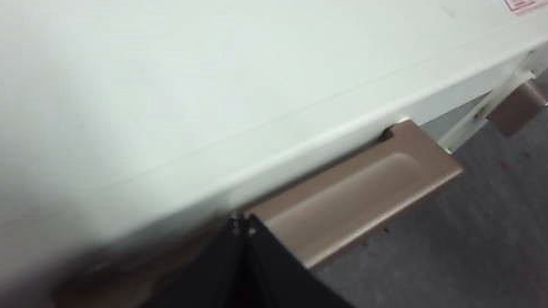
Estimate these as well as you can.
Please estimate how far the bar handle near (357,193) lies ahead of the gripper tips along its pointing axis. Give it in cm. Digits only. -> 3.8
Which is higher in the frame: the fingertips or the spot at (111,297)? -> the fingertips
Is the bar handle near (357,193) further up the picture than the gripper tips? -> yes
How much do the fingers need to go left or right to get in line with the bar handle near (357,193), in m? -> right: 0.035
